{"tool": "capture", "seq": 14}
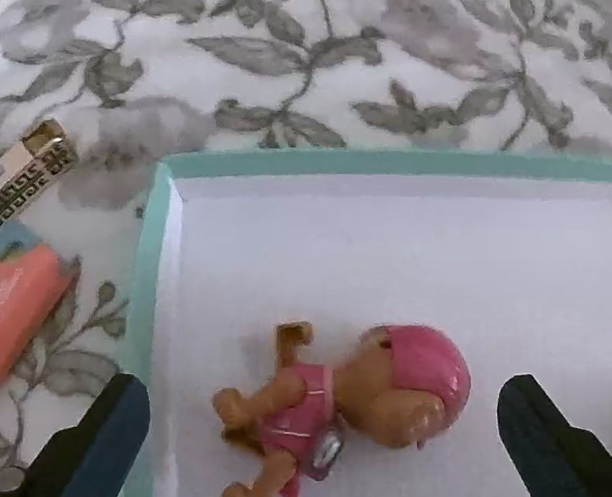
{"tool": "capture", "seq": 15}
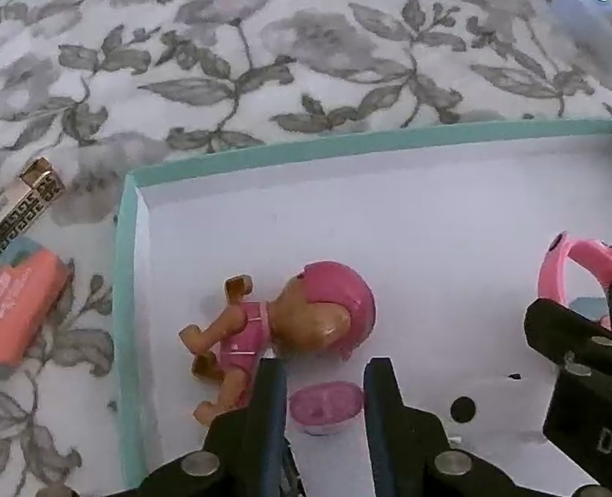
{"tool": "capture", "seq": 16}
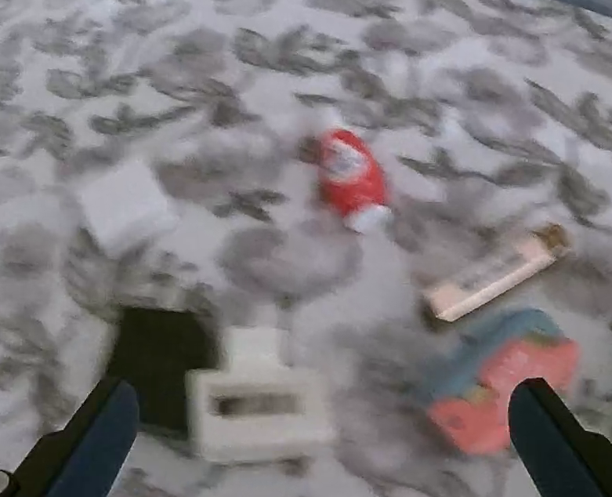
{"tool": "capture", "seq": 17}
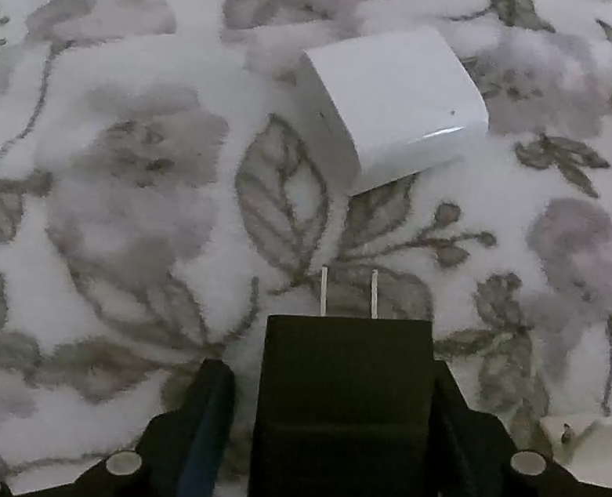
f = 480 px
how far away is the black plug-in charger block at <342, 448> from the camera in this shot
That's 0.096 metres.
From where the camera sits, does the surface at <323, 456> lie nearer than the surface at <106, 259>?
yes
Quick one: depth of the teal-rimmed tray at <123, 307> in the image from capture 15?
Roughly 0.192 metres from the viewpoint.
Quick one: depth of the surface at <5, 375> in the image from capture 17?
Maybe 0.123 metres.
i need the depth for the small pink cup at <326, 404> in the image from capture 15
The depth is 0.180 metres.
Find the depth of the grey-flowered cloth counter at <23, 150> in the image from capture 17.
Its depth is about 0.145 metres.
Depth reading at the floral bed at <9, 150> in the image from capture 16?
The floral bed at <9, 150> in the image from capture 16 sits about 0.295 metres away.
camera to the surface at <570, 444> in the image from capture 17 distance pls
About 0.113 metres.
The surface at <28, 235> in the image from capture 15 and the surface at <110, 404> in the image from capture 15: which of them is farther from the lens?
The farther one is the surface at <28, 235> in the image from capture 15.
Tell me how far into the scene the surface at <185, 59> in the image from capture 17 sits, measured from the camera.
0.154 metres from the camera.
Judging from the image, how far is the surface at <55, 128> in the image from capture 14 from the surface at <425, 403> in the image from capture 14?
It comes to 0.179 metres.
